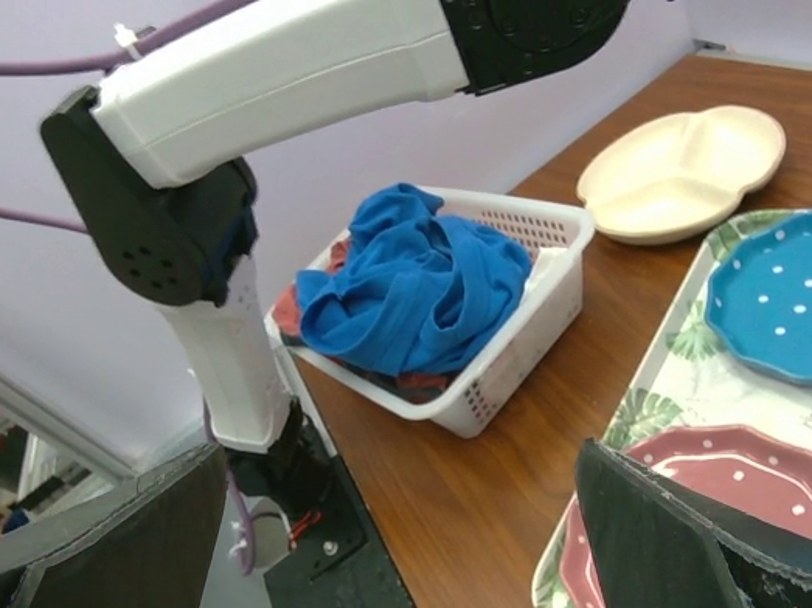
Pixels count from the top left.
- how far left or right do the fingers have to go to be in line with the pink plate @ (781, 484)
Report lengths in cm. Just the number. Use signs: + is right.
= 26.5
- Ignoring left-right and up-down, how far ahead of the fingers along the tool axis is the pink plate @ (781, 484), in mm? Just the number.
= 132
